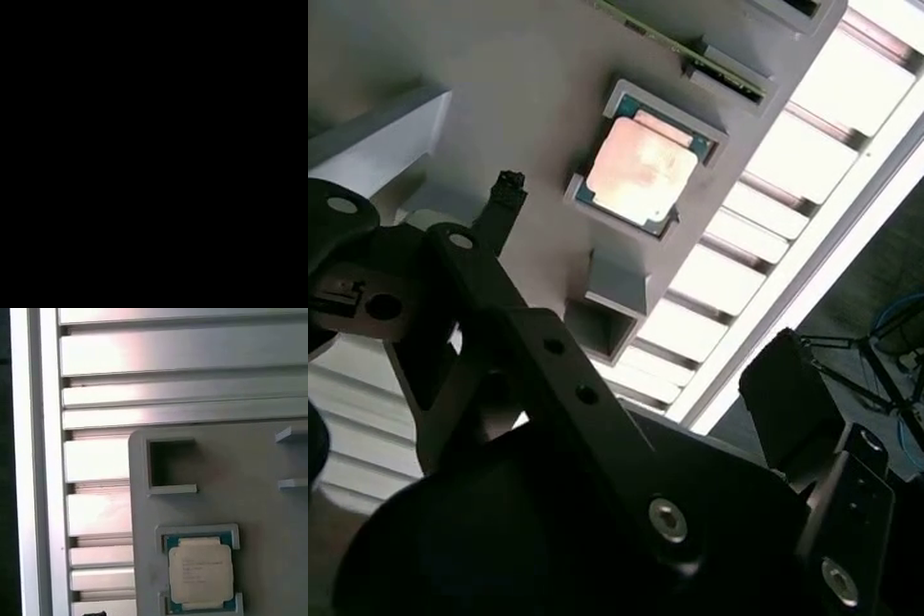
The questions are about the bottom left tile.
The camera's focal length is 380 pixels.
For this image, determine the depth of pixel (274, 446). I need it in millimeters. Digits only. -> 269
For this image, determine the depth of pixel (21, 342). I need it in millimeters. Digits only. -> 297
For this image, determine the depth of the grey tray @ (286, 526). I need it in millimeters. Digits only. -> 265
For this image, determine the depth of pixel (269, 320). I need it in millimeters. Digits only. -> 284
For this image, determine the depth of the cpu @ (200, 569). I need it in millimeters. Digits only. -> 253
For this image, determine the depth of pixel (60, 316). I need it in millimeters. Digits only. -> 296
